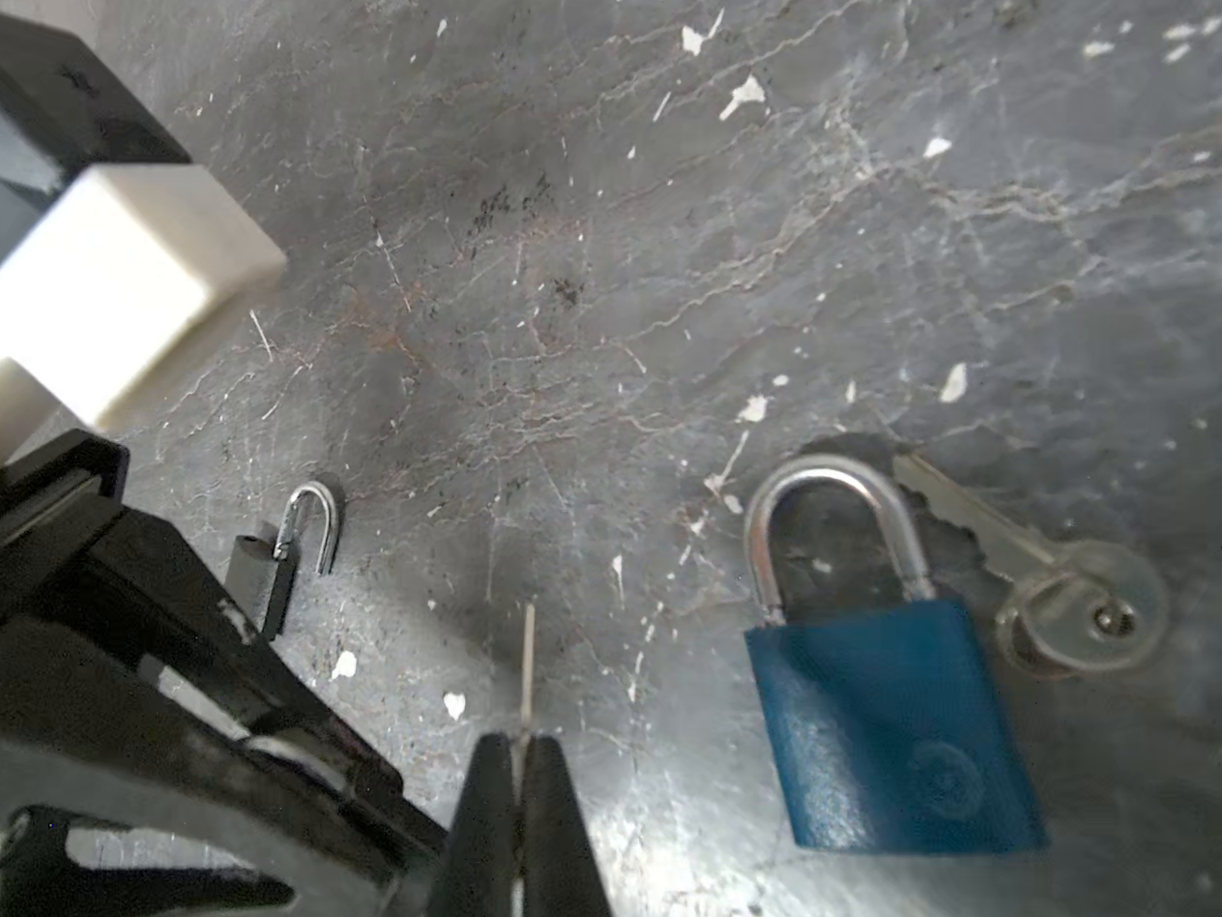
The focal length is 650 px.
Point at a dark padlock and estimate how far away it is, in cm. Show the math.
Position in the image: (902, 775)
Endpoints: (760, 694), (975, 637)
Size in the image = sqrt((975 - 760)^2 + (694 - 637)^2) = 222 px
Physical size ≈ 3.6 cm
Distance from the camera = focal length * physical size / size in the image = 650 * 3.6 / 222 = 10.5 cm
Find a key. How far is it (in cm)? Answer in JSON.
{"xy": [1090, 598], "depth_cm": 10.3}
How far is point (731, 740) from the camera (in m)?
0.136
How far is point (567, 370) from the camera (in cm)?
17.9
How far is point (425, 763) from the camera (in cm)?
18.7
